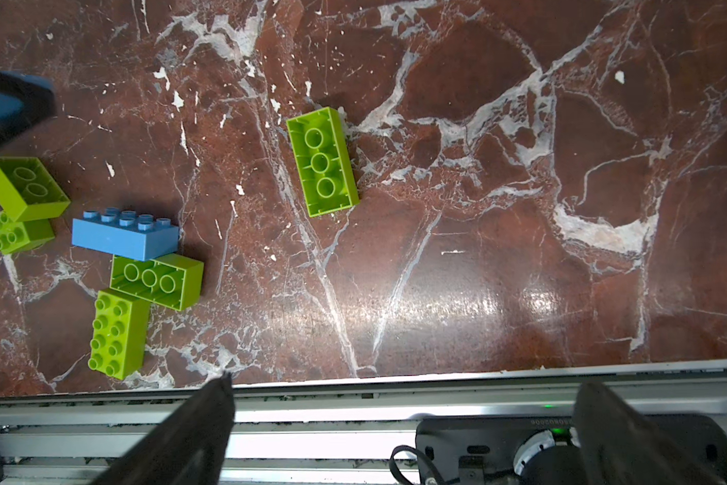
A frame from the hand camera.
**Question:** If the photo were read like a map with north at the top, which of the studded blue brick located at 114,231 or the lime brick located at 121,311 would be further north?
**Answer:** The studded blue brick.

**Question:** If the green brick located at 317,139 and the lime brick located at 121,311 were accidentally swapped, on which side of the green brick located at 317,139 would the lime brick located at 121,311 then be, left or right?
**Answer:** Right.

**Question:** If the studded blue brick located at 114,231 tows the green brick located at 317,139 behind it, which way is the pair heading in the image, right or left?
**Answer:** Left.

**Question:** A puck slides from the lime brick located at 121,311 horizontally toward the right border of the image. Will it go over the image's central vertical line?
**Answer:** Yes.

